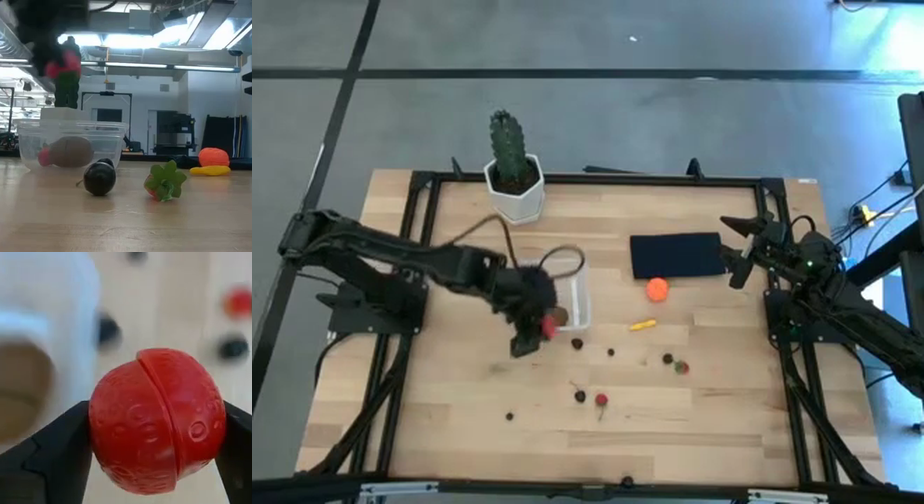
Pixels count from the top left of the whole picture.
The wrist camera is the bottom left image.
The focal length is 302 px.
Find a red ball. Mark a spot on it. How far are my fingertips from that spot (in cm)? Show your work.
Where the fingertips would meet: at (155, 415), depth ≈ 11.0 cm
Red ball: at (158, 420), depth ≈ 8.0 cm
Forward = object depth − fingertip depth = 8.0 − 11.0 = -3.0 cm
Right of the fingertips ≈ -0.2 cm
Down from the fingertips ≈ -0.4 cm
Total distance = √(forward² + right² + down²) = √((-3.0)² + (-0.2)² + (-0.4)²) = 3.0 cm
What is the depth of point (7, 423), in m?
0.21
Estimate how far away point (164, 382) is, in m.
0.09
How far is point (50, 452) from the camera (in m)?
0.07
